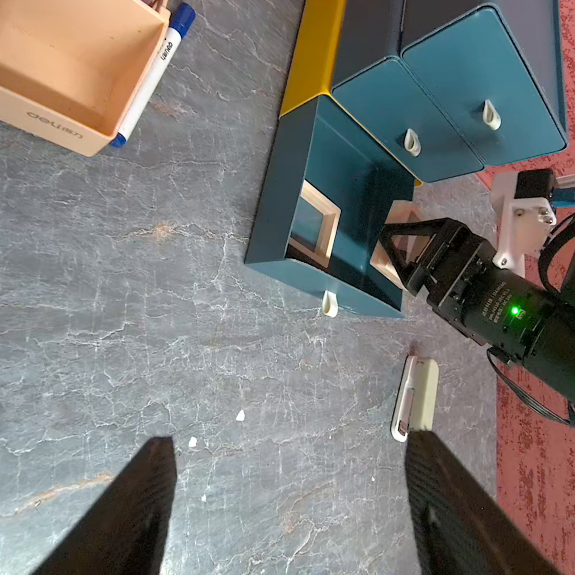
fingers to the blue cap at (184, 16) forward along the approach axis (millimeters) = 321
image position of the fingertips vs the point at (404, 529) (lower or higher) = higher
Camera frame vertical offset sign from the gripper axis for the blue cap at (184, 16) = up
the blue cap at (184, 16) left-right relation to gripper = left
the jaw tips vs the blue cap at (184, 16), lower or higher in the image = lower
